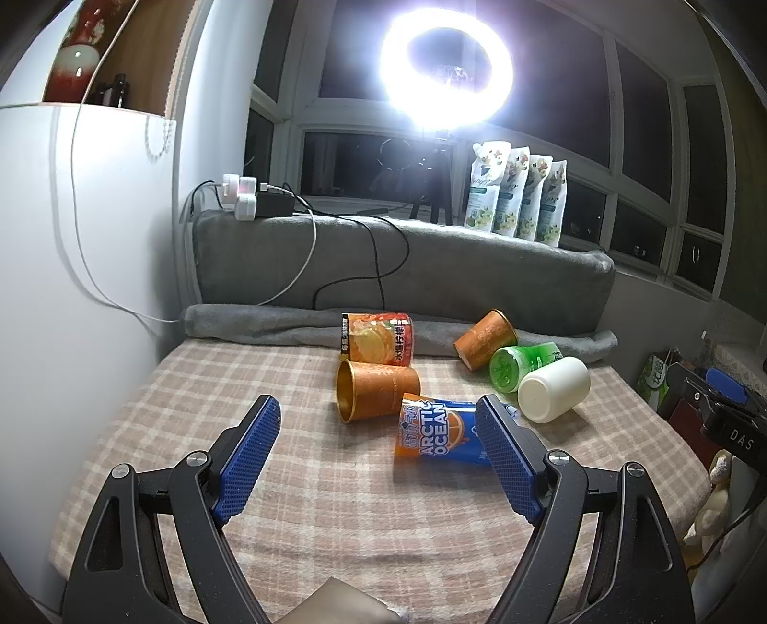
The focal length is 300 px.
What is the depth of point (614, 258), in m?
1.217
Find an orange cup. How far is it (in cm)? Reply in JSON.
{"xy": [368, 390], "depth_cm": 30.2}
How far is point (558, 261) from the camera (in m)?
0.468
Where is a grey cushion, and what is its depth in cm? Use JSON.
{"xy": [456, 274], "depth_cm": 47.8}
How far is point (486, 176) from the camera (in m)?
0.589
